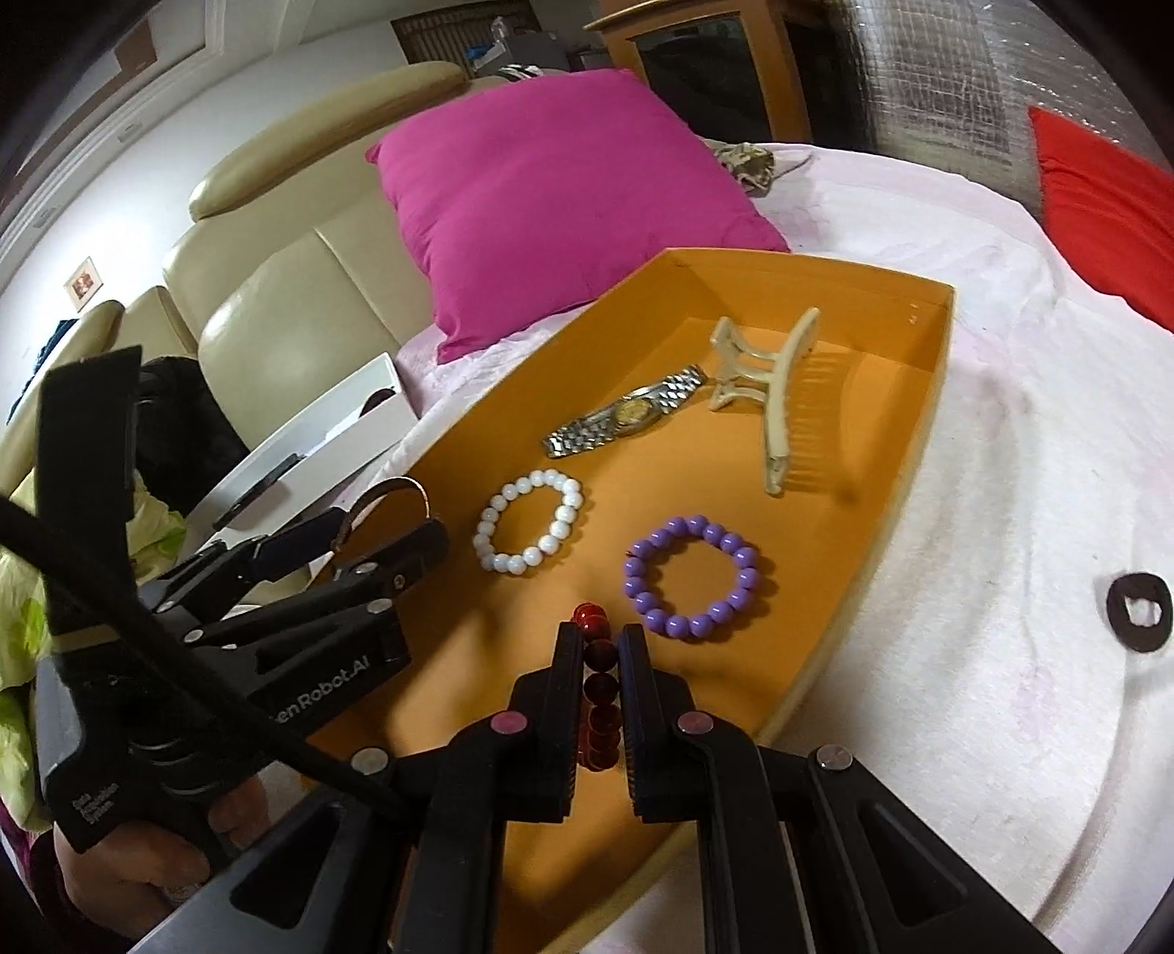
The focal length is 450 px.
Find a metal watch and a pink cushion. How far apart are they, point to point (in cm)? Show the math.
Metal watch: at (642, 405), depth ≈ 25.4 cm
Pink cushion: at (532, 194), depth ≈ 34.8 cm
Difference across the image ≈ 25.9 cm
Depth difference = 34.8 - 25.4 = 9.4 cm
Straight-line distance = √(difference across the image² + depth difference²) = √(25.9² + 9.4²) = 27.6 cm
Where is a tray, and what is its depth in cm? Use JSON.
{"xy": [862, 402], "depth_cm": 21.1}
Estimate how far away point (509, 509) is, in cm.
25.4
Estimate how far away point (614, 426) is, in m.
0.256
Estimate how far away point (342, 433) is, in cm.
34.0
